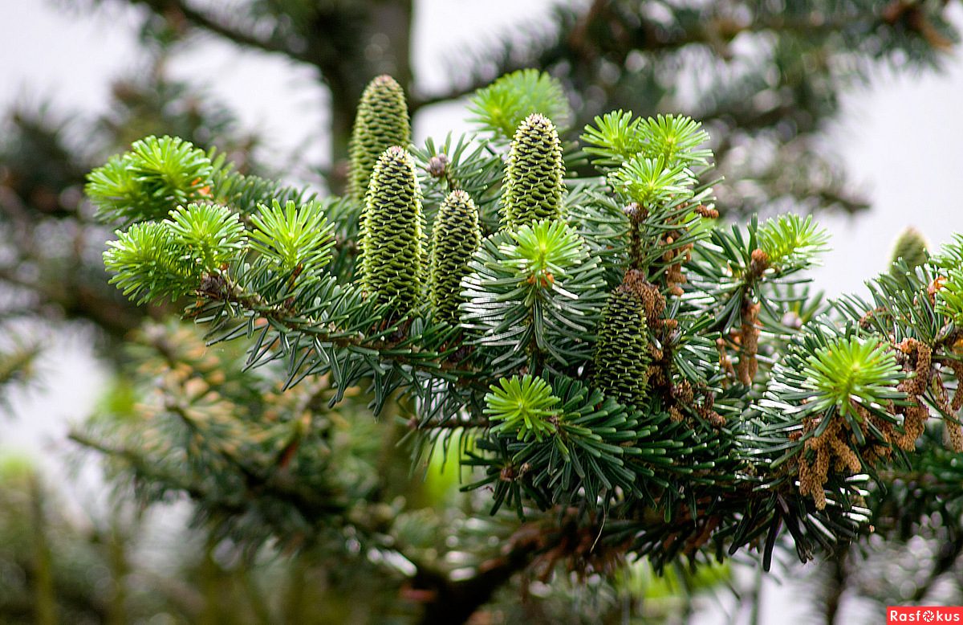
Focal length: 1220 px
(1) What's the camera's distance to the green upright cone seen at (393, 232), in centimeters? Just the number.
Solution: 46
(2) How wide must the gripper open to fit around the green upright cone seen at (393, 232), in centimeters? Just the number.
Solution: 2
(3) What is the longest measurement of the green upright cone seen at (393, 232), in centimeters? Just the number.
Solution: 6
